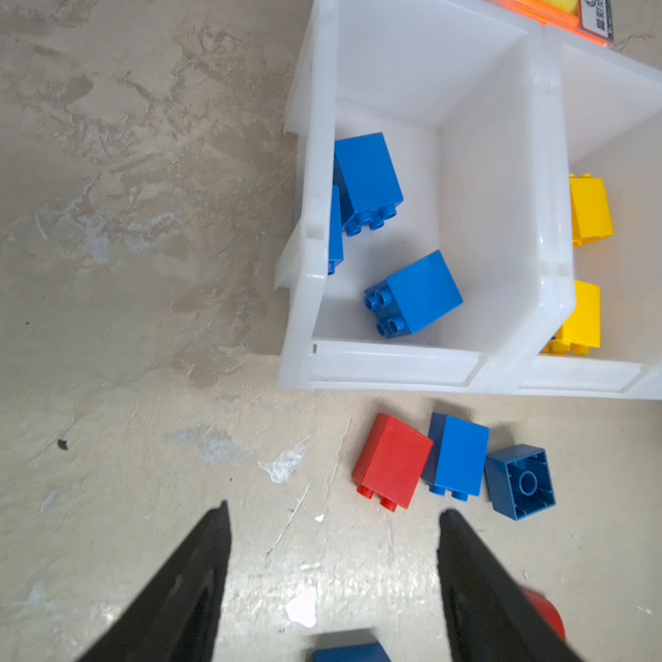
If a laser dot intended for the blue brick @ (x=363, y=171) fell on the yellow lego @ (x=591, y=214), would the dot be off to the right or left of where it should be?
right
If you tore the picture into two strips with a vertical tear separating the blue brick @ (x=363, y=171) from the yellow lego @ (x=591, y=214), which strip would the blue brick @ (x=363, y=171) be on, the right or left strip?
left
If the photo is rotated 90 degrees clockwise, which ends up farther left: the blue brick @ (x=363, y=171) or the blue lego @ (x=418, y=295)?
the blue lego
